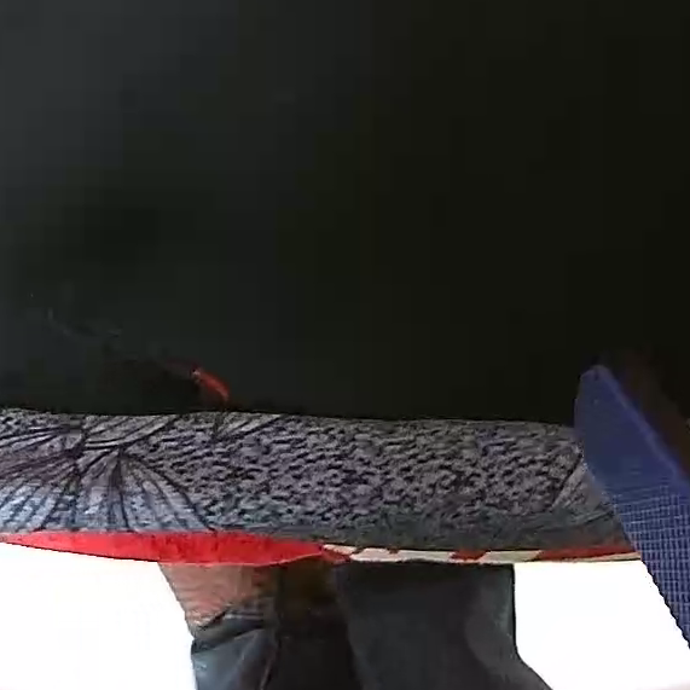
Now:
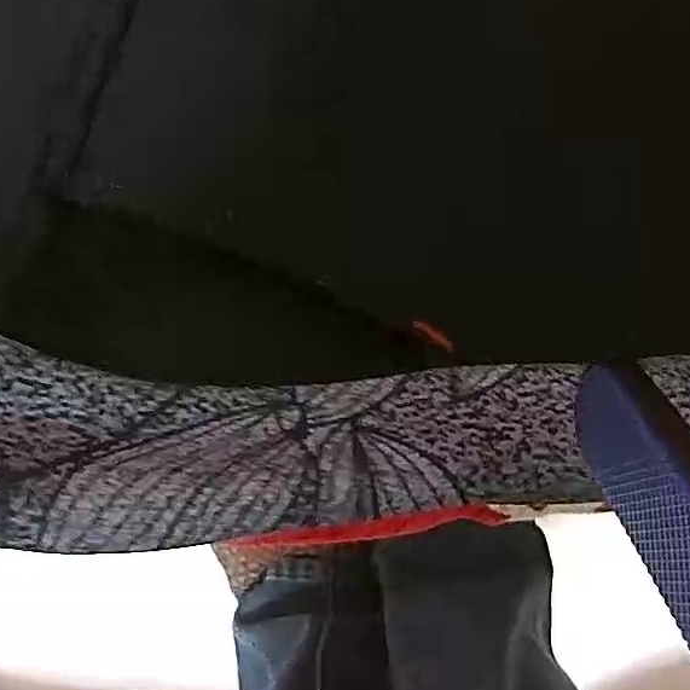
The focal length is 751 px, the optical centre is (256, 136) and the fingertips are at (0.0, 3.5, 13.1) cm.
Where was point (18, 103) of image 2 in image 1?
out of view
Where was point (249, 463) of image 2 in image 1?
[28, 472]
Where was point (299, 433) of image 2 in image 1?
[75, 453]
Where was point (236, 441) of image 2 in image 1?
[25, 454]
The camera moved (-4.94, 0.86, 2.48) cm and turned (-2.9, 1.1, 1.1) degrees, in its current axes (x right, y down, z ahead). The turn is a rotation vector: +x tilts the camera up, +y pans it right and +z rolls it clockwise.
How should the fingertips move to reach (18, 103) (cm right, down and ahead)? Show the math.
Match in image 1: out of view, so can't triangulate
Depth ≈ 14.1 cm
Right of the camera ≈ -4.6 cm
Down from the camera ≈ -0.7 cm
From the fingertips = (right, down, depth) - fingertips = (-4.6, -0.7, 14.1) - (0.0, 3.5, 13.1) = (-4.6, -4.2, 1.0) cm
Between the fingers? no
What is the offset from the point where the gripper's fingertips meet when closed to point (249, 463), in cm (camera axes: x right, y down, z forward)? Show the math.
Match in image 1: (28, 472)
Lens distortion: too large to triangulate
Depth ≈ 12.5 cm
Right of the camera ≈ -0.1 cm
Down from the camera ≈ 5.8 cm
From the fingertips = (right, down, depth) - fingertips = (-0.1, 5.8, 12.5) - (0.0, 3.5, 13.1) = (-0.1, 2.3, -0.6) cm
Between the fingers? no
